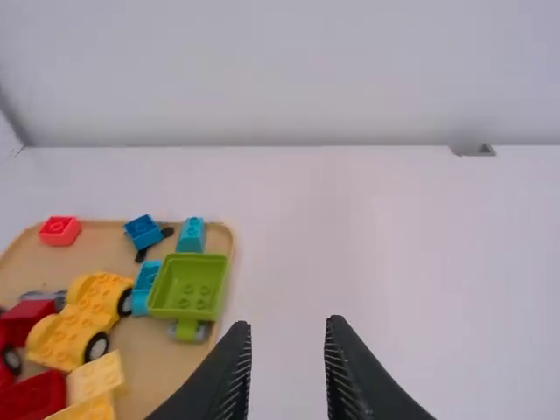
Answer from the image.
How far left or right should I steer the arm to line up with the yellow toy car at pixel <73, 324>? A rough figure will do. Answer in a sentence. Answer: The sideways correction needed to align the end effector with the yellow toy car at pixel <73, 324> is 19 cm left.
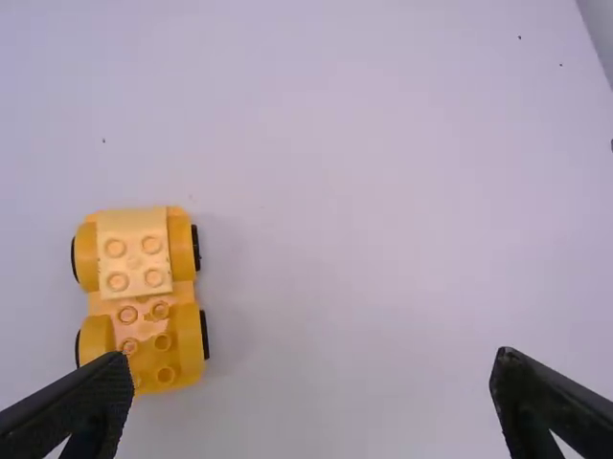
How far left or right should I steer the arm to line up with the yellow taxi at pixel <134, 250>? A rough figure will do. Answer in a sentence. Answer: The sideways correction needed to align the end effector with the yellow taxi at pixel <134, 250> is 8 cm left.
